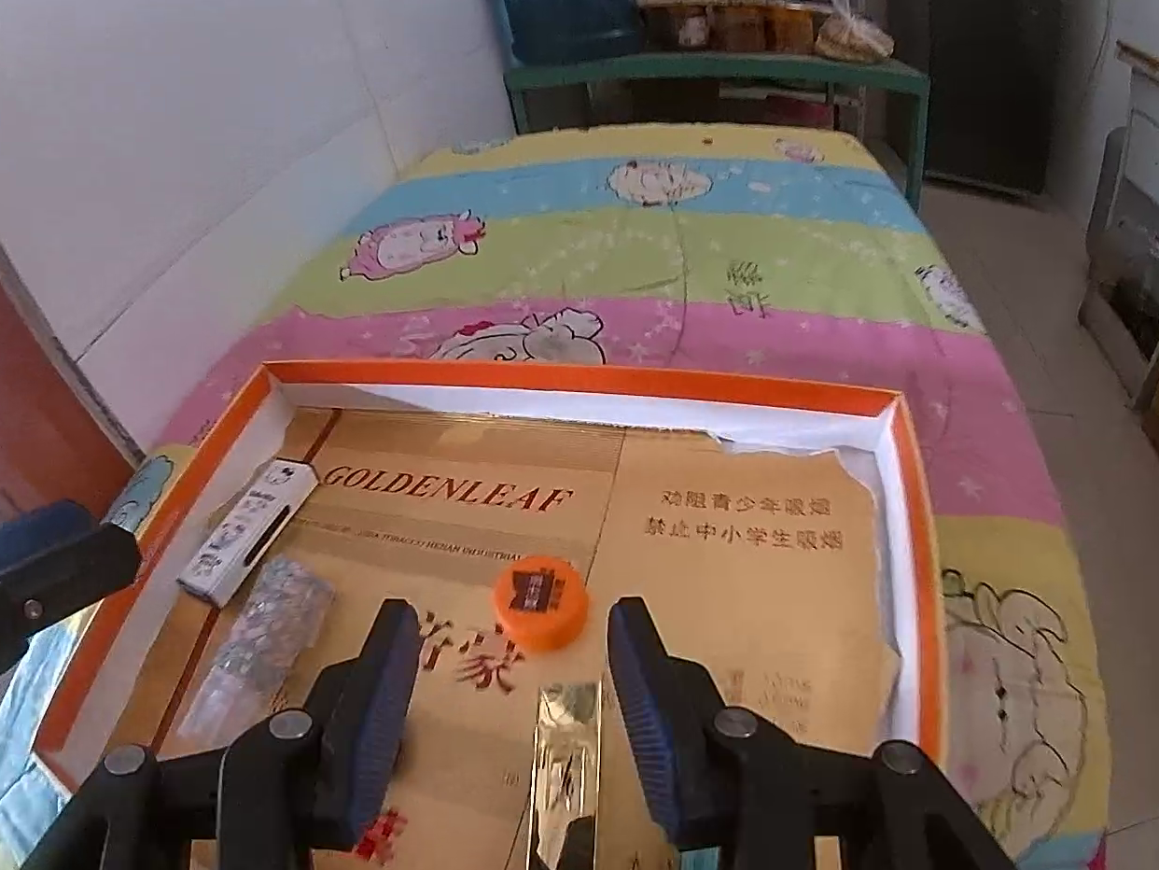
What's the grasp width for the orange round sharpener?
Roughly 1.1 inches
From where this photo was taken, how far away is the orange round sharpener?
Roughly 7.0 inches
